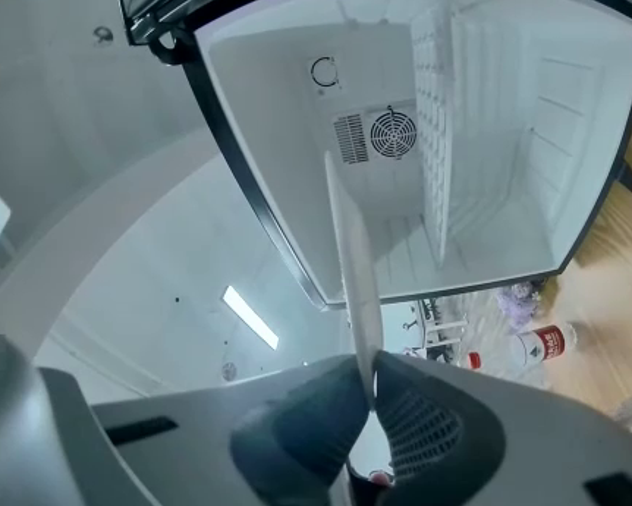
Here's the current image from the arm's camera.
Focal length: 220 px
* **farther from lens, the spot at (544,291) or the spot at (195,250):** the spot at (195,250)
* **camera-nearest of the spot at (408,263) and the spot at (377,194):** the spot at (408,263)
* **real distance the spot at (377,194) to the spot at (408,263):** 15.8 cm
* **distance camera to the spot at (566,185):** 18.2 cm
